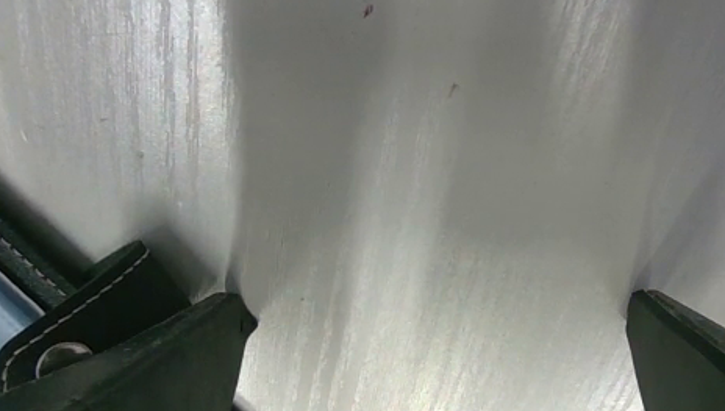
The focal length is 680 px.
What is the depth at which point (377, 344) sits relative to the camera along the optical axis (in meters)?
0.158

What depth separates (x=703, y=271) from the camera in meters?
0.140

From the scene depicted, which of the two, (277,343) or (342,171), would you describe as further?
(277,343)

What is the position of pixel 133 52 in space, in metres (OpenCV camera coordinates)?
(-0.041, -0.028, 0.128)

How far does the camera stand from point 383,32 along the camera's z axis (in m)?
0.121

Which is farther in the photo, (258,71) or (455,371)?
(455,371)

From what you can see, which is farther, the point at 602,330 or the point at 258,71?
the point at 602,330

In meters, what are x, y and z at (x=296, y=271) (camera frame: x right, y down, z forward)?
(-0.014, 0.014, 0.149)

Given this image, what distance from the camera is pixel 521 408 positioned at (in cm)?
16.4

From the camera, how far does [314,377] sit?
16.5 cm

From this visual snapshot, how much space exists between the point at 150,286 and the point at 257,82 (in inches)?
2.05

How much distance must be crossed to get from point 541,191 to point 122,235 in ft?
0.289

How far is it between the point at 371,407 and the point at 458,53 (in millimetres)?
92

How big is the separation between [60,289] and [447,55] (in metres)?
0.095

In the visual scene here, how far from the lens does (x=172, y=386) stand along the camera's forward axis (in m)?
0.114

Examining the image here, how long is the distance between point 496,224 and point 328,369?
56mm

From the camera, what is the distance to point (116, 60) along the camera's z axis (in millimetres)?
129

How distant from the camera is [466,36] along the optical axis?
4.72 inches

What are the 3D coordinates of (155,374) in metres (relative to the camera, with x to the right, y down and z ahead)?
(-0.032, 0.026, 0.107)

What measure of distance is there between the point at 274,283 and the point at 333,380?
0.031 meters

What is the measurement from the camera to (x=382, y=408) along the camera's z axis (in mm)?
168
